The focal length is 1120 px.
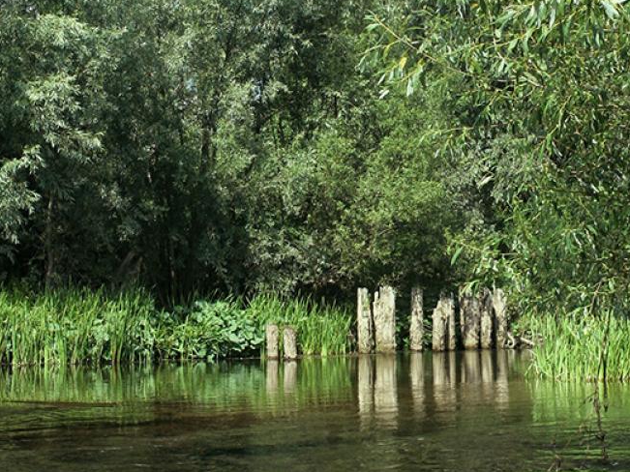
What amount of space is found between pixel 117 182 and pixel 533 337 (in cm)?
1477

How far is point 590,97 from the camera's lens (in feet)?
28.1

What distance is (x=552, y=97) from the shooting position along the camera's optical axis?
8.29 meters

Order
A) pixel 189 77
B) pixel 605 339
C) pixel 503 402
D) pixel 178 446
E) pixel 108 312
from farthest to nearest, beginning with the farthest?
pixel 189 77 → pixel 108 312 → pixel 503 402 → pixel 178 446 → pixel 605 339

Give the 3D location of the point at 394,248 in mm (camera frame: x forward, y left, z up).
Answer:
(32612, -2318, -353)

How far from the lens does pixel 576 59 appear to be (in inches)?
346

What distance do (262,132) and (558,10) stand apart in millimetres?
27380

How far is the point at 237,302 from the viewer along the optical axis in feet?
99.8

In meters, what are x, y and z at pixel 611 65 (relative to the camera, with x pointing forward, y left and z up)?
(8.72, -2.32, 1.34)

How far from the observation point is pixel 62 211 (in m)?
29.9

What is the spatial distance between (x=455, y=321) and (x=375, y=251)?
12.4ft

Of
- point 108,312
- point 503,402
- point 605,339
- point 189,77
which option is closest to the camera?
point 605,339

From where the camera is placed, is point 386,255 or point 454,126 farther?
point 386,255

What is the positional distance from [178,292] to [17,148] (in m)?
8.08

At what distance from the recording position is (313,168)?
31.8 meters

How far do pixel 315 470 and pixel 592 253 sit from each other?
10.6 feet

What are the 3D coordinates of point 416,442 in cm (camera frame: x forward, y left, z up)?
(1219, -111, -226)

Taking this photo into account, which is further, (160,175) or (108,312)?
(160,175)

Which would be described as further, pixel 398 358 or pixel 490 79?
pixel 398 358

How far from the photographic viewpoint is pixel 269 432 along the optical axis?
526 inches

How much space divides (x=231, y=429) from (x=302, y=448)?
212 cm

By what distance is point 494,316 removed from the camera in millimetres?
32906

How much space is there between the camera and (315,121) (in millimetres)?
34879
